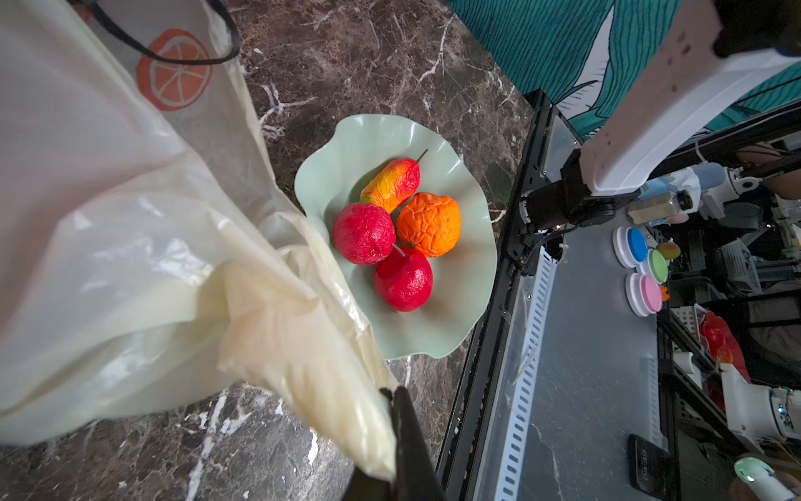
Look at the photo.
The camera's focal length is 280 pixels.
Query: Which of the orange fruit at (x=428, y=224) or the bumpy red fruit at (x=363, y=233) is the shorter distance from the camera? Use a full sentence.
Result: When the orange fruit at (x=428, y=224) and the bumpy red fruit at (x=363, y=233) are compared by distance to the camera, the closer is the bumpy red fruit.
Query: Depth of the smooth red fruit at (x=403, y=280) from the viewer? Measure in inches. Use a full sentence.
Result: The z-distance from the camera to the smooth red fruit at (x=403, y=280) is 10.2 in.
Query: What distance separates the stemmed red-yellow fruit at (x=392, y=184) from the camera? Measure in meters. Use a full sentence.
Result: In this image, the depth of the stemmed red-yellow fruit at (x=392, y=184) is roughly 0.289 m.
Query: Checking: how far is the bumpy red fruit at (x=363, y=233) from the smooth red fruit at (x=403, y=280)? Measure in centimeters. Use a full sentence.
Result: Measured in 3D, the distance from the bumpy red fruit at (x=363, y=233) to the smooth red fruit at (x=403, y=280) is 5.6 cm.
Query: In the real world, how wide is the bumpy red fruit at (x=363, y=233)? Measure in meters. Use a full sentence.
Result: The width across the bumpy red fruit at (x=363, y=233) works out to 0.057 m.
